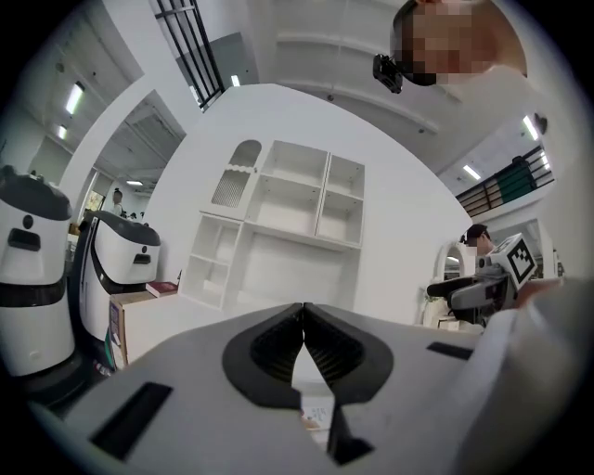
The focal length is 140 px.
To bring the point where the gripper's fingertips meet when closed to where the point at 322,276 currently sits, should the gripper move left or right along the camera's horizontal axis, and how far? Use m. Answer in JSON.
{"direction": "right", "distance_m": 0.149}

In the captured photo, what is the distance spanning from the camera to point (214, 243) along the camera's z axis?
91.9 cm

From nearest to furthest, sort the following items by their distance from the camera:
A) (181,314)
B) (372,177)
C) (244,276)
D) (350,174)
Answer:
(181,314) < (244,276) < (350,174) < (372,177)

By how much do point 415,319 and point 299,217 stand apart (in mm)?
1353

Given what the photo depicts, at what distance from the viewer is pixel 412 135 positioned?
2.88 metres

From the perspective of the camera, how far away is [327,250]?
1.02 meters

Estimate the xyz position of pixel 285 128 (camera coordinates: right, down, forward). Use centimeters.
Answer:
(-16.4, -115.6, 128.6)

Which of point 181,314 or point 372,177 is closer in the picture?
point 181,314

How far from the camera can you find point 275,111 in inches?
53.66

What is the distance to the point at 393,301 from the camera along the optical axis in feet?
3.13

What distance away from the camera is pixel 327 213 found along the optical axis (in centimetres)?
106.2

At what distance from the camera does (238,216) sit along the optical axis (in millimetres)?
732

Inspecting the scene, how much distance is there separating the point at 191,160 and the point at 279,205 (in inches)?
47.16

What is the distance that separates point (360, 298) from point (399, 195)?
1021 millimetres

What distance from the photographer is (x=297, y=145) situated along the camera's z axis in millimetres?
889

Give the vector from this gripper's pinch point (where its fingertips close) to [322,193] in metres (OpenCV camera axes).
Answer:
(0.124, -0.311, 0.711)

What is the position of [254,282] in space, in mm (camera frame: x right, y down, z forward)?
(-328, 334, 949)

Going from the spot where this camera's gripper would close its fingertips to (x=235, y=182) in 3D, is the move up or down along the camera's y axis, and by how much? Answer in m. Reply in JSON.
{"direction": "up", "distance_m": 0.379}

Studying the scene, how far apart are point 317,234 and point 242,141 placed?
838 mm

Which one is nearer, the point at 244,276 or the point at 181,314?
the point at 181,314

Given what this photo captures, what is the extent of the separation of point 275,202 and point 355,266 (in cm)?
72.3

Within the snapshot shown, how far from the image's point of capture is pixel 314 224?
802 mm

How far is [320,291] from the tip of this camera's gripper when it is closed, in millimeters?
924

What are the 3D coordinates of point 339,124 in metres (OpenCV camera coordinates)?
(0.443, -1.282, 1.336)

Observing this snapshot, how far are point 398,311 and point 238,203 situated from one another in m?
1.42

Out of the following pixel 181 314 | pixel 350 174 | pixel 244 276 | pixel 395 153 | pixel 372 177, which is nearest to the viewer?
pixel 181 314

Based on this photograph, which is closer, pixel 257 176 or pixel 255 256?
pixel 257 176
